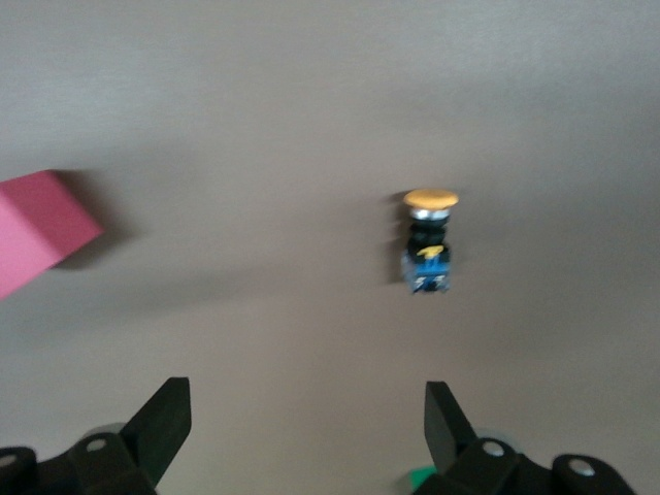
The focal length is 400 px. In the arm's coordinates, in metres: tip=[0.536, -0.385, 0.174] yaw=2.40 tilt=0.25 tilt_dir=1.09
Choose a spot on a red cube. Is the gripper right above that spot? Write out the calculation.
Red cube: pixel (36, 239)
Where the gripper would land: (306, 256)
Offset right in the image ≈ -0.172 m
Offset up in the image ≈ 0.040 m
Image right, in the arm's axes = (cos(yaw), sin(yaw)) = (cos(2.40), sin(2.40)) = (-0.737, 0.675)
Image up, in the arm's axes = (-sin(yaw), cos(yaw)) = (-0.675, -0.737)
Move = offset right × image right + offset up × image up = -0.172 × (-0.737, 0.675) + 0.040 × (-0.675, -0.737) = (0.100, -0.146) m
New position = tip + move = (0.536, -0.385) + (0.100, -0.146) = (0.636, -0.531) m
Length of the move = √(0.100² + (-0.146)²) = 0.177 m
Lined up (within 0.02 m)? 0.177 ≥ 0.02, so no
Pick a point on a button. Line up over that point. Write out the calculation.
Button: pixel (428, 239)
Where the gripper would land: (306, 256)
Offset right in the image ≈ 0.093 m
Offset up in the image ≈ 0.021 m
Image right, in the arm's axes = (cos(yaw), sin(yaw)) = (cos(2.40), sin(2.40)) = (-0.737, 0.675)
Image up, in the arm's axes = (-sin(yaw), cos(yaw)) = (-0.675, -0.737)
Move = offset right × image right + offset up × image up = 0.093 × (-0.737, 0.675) + 0.021 × (-0.675, -0.737) = (-0.083, 0.047) m
New position = tip + move = (0.536, -0.385) + (-0.083, 0.047) = (0.453, -0.338) m
Length of the move = √((-0.083)² + 0.047²) = 0.095 m
Lined up to begin with (within 0.02 m)? 0.095 ≥ 0.02, so no
